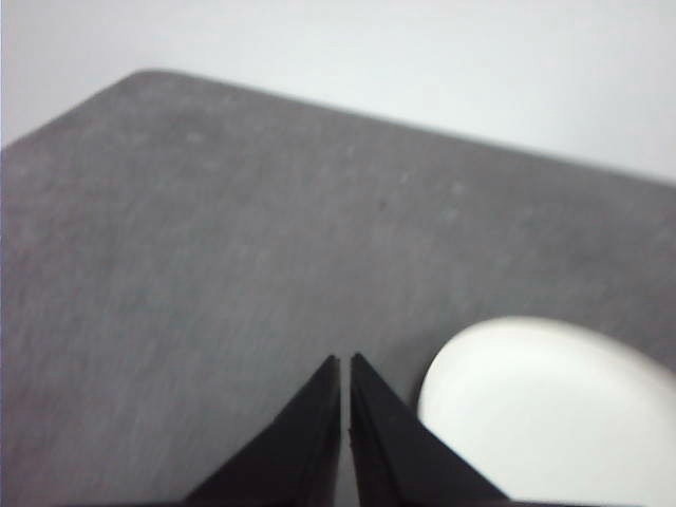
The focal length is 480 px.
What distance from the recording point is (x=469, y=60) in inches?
26.36

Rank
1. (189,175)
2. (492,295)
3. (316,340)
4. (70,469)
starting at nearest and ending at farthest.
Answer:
(70,469) → (316,340) → (492,295) → (189,175)

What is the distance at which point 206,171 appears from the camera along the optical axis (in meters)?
0.473

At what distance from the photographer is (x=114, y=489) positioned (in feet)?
0.697

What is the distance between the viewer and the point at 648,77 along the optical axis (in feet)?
2.221

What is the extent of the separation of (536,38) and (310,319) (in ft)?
1.791

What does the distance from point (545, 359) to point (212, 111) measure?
0.481 metres

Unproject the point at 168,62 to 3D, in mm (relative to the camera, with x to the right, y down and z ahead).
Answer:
(-249, -269, 678)

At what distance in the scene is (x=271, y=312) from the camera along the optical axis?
1.067 feet

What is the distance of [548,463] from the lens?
27.2 centimetres

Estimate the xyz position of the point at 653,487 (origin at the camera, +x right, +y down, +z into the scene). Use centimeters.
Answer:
(17.4, 13.2, 27.1)

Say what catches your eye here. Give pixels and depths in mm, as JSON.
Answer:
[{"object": "white plate", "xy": [548, 407], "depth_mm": 309}]

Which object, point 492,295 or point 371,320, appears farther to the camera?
point 492,295

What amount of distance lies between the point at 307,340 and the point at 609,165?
2.124ft

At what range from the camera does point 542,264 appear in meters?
0.461

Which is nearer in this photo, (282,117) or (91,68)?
(282,117)

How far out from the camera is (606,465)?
10.98 inches

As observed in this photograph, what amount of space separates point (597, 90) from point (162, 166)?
599 mm
